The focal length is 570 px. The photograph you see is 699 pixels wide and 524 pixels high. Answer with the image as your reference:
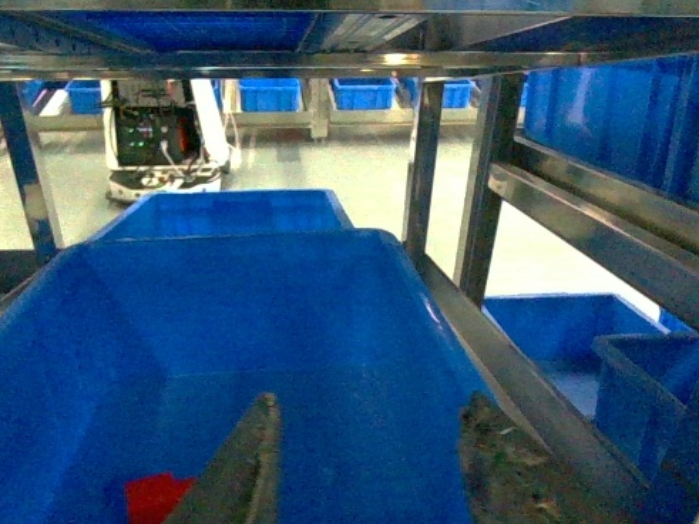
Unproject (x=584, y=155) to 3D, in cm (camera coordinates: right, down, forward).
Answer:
(33.1, -14.9, 83.5)

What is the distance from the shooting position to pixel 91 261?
580 mm

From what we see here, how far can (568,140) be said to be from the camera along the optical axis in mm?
874

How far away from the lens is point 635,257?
0.606 metres

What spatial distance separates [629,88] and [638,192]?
0.519 ft

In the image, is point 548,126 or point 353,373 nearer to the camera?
point 353,373

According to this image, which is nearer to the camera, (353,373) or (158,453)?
(158,453)

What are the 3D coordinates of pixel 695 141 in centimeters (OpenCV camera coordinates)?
(35.0, -12.2, 60.5)

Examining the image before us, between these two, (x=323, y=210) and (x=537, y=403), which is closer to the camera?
(x=537, y=403)

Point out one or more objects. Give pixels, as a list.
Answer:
- blue box (282, 288)
- red block (157, 501)

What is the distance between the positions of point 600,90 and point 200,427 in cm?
67.6

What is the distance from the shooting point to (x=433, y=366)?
421 mm

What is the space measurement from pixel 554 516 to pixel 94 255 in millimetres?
587

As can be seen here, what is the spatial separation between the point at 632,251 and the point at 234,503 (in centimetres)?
62.1

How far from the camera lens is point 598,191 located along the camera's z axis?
0.747 meters

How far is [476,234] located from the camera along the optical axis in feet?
3.327

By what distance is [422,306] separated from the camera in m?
0.458

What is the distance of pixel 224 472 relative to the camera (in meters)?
0.075
